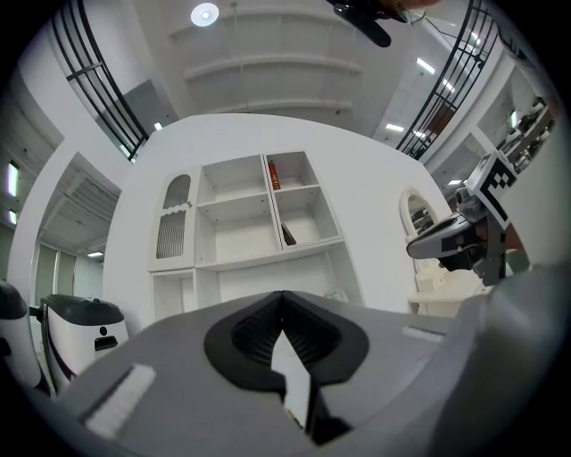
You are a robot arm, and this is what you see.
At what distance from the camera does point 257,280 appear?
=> about 0.743 metres
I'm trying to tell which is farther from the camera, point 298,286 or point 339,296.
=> point 298,286
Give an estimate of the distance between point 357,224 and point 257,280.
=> about 0.774 metres
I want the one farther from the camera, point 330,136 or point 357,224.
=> point 330,136
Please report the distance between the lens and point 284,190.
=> about 0.685 metres
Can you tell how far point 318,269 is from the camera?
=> about 0.771 metres
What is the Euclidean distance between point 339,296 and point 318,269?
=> about 0.239 metres
